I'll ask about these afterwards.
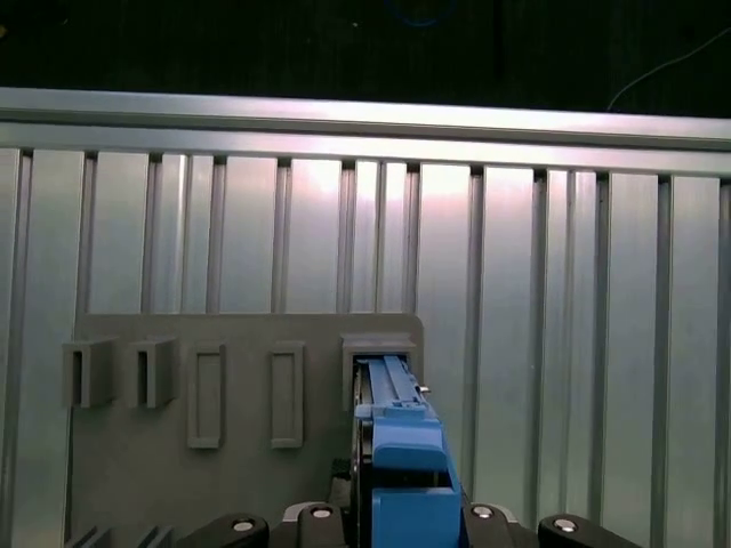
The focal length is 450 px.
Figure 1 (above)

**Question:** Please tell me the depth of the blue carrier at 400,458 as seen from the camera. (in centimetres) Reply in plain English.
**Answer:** It's roughly 10.7 cm from the lens.

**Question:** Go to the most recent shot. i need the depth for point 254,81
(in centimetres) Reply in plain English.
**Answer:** Estimated at 107.9 cm.

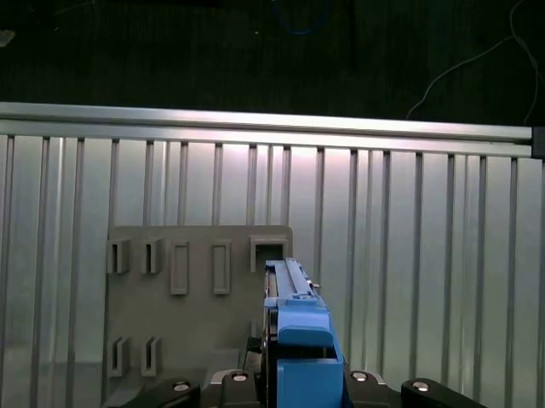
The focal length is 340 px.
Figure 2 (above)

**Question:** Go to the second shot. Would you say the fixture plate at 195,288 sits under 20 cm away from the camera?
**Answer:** No

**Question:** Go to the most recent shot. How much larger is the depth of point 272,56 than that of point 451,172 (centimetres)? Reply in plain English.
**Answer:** Roughly 78.8 cm.

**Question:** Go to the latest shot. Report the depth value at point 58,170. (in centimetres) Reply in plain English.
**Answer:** About 38.2 cm from the camera.

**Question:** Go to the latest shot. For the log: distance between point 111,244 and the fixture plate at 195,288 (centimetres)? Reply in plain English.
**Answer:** 10.1 cm or so.

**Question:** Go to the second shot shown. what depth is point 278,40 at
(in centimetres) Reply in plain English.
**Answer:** Roughly 119.5 cm from the viewpoint.

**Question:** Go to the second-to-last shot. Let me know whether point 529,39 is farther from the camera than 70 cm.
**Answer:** Yes

